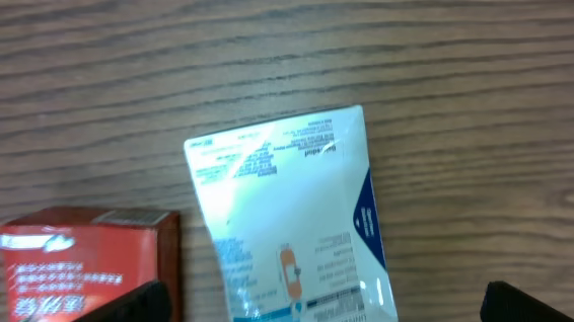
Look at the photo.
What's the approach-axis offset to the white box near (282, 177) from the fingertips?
approx. 62 mm
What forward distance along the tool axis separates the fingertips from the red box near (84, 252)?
approx. 54 mm
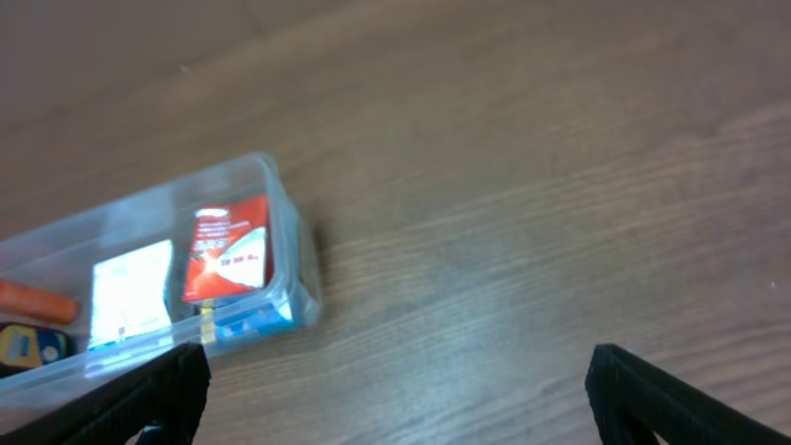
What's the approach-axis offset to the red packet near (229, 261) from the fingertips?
approx. 211 mm
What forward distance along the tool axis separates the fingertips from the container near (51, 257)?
approx. 256 mm
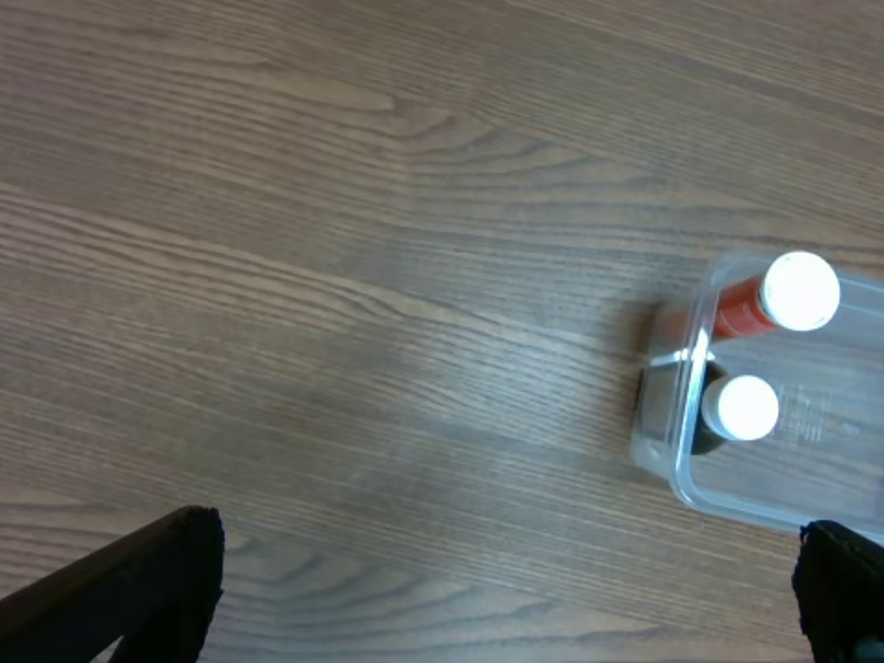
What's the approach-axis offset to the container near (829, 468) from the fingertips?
approx. 248 mm
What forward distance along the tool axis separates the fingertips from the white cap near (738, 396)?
approx. 164 mm
